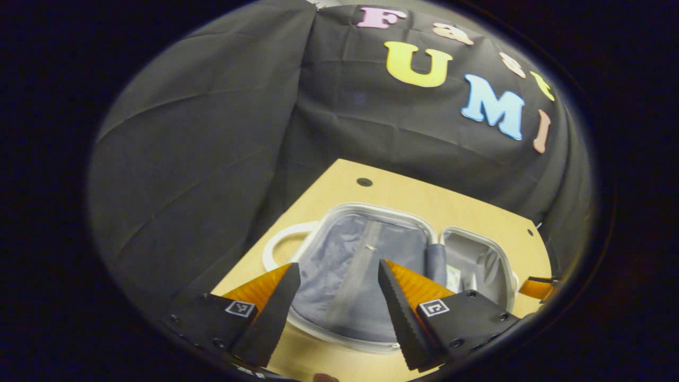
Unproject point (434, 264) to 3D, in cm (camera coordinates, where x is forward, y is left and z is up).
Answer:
(23.2, -16.2, -13.9)

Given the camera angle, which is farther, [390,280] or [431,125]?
[431,125]

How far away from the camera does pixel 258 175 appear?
0.848m

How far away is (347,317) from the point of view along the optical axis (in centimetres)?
17.6

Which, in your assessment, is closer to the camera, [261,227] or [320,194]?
[320,194]

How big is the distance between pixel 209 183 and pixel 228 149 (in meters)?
0.193

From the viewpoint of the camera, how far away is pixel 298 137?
3.351ft

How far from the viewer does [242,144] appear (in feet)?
2.220

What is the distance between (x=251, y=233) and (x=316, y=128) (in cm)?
82.8

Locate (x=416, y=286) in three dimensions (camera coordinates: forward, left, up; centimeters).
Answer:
(9.2, -5.4, -7.4)

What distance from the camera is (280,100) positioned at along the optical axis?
2.553 feet

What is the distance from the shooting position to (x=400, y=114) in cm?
72.1

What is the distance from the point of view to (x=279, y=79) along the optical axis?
0.679 m

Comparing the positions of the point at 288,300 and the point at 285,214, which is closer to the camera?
the point at 288,300

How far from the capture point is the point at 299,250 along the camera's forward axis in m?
0.249

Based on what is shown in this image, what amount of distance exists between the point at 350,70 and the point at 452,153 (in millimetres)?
737

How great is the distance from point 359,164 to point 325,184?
9.51 inches
